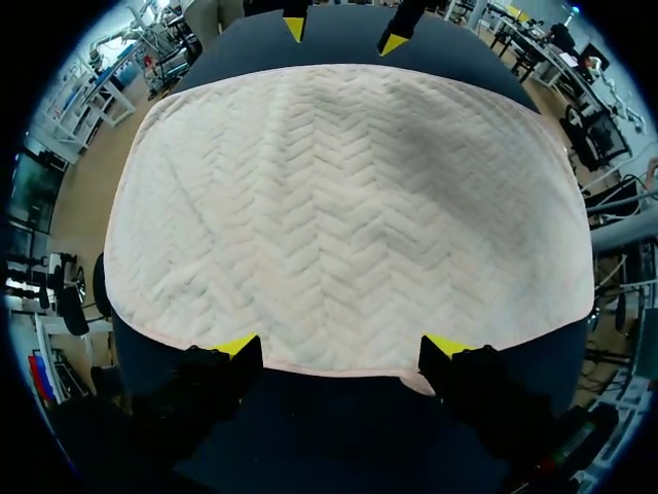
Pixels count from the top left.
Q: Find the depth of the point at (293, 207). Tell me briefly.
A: Estimated at 16.7 centimeters.
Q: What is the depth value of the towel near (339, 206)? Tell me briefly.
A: 16.8 centimeters from the camera.
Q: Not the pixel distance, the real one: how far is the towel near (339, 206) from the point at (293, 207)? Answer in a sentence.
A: It's about 3.7 centimeters.
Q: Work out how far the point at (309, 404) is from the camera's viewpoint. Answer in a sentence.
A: I'd estimate 14.5 centimeters.
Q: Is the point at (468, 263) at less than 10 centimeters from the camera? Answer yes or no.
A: no
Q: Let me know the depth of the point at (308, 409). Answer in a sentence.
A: The camera is 14.4 centimeters from the point at (308, 409).
